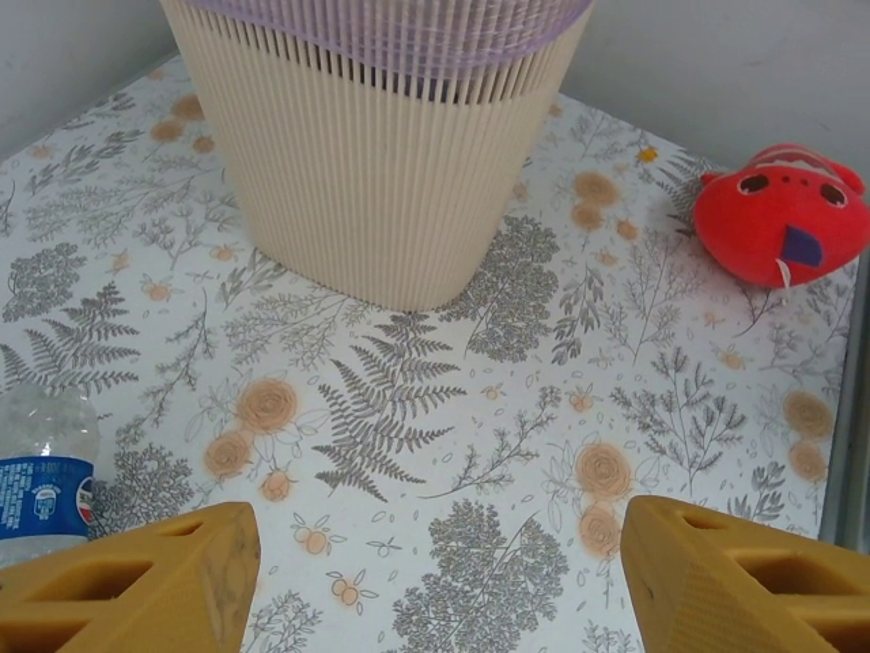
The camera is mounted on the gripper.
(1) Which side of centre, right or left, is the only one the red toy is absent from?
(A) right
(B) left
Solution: B
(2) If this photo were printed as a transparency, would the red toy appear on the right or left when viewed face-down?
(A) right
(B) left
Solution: B
